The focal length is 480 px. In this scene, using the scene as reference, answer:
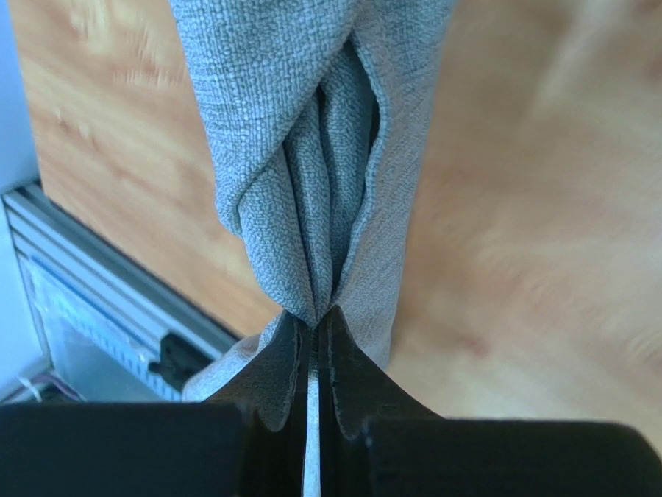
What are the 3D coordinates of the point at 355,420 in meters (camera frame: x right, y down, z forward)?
(0.003, 0.024, 0.067)

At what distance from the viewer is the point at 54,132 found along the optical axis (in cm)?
34.0

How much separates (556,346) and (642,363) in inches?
1.27

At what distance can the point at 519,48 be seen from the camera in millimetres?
166

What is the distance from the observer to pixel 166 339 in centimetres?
39.1

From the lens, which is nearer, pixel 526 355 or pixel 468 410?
pixel 526 355

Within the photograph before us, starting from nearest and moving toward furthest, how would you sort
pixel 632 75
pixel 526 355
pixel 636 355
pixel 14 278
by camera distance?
pixel 632 75
pixel 636 355
pixel 526 355
pixel 14 278

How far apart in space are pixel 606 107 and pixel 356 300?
0.107 meters

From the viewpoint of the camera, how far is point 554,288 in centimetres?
20.0

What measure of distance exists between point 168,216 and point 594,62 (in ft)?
0.835

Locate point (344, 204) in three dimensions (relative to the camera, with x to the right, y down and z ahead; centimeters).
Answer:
(0.3, -1.0, 11.5)

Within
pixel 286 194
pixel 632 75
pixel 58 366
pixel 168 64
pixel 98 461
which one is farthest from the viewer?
pixel 58 366

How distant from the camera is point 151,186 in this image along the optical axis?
310 millimetres

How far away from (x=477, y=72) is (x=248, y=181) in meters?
0.113

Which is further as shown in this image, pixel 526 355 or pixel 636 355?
pixel 526 355

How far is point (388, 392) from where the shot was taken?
3.27 inches

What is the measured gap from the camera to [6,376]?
1.870 ft

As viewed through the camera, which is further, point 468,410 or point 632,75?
point 468,410

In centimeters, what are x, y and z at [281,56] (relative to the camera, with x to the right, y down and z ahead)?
(-0.9, -3.6, 8.9)

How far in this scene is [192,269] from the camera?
1.086 feet

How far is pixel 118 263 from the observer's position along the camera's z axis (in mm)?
388

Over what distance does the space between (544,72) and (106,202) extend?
0.301 meters
